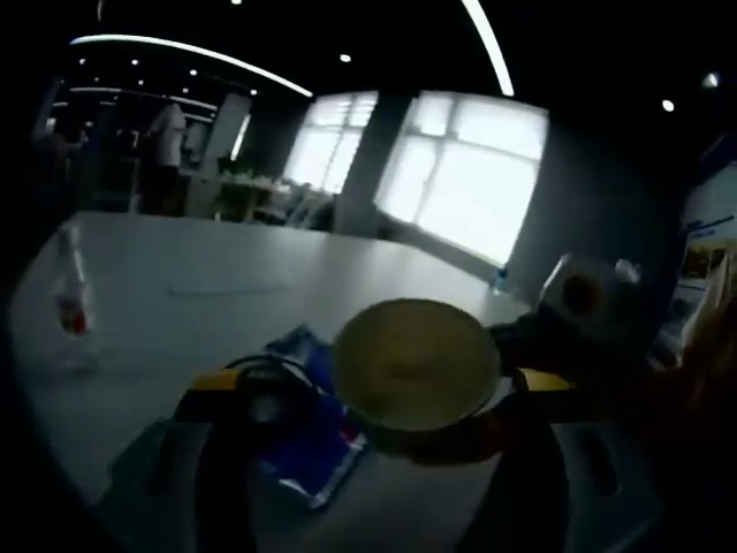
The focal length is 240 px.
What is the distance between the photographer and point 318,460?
18.9 cm

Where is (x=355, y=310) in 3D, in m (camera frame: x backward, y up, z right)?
(-0.591, -0.097, -0.056)

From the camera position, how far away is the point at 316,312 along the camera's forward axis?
1.672 feet

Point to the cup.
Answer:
(415,369)

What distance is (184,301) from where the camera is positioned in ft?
1.113

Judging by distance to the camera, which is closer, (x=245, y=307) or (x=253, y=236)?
(x=245, y=307)

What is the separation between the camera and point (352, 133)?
3224 millimetres

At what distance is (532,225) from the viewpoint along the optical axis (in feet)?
6.168

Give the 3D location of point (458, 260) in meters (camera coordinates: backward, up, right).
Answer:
(-2.311, 0.097, 0.790)

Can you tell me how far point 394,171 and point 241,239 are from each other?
241.1 centimetres

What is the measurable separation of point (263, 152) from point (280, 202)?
9.062ft

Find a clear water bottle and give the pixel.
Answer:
(69, 300)

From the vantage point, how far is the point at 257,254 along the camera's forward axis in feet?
2.272

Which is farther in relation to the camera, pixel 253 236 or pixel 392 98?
pixel 392 98

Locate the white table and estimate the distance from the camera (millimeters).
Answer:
(207, 288), 413 millimeters

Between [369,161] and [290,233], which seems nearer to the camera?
[290,233]

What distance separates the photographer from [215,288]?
426 mm

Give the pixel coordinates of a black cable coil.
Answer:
(271, 386)

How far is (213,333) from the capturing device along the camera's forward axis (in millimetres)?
311

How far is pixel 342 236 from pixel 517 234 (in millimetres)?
1581

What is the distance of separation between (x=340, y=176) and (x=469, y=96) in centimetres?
210.4
